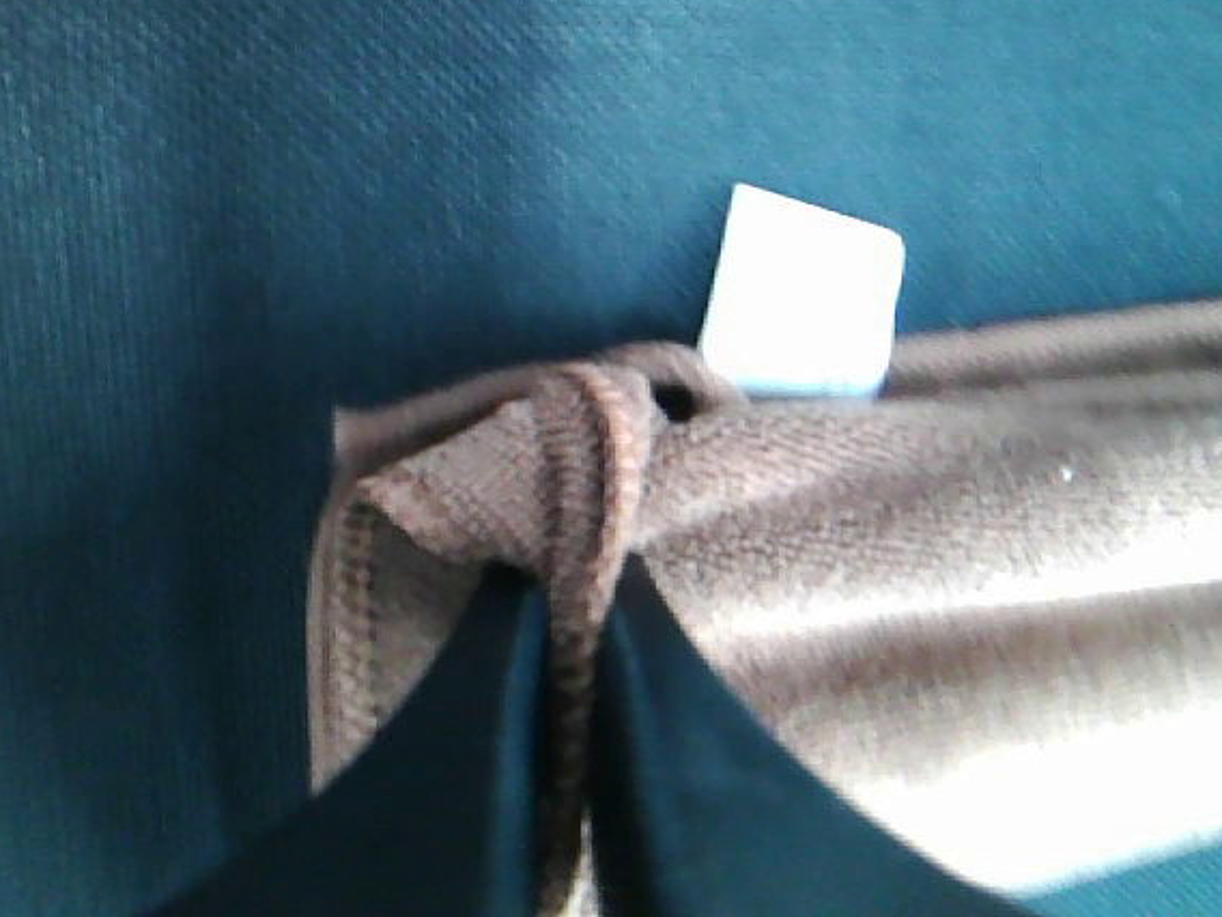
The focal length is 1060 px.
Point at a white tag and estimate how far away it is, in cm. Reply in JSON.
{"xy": [801, 293], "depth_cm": 15.4}
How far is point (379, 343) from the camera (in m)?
0.140
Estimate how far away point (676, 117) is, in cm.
14.8
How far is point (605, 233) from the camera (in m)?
0.147
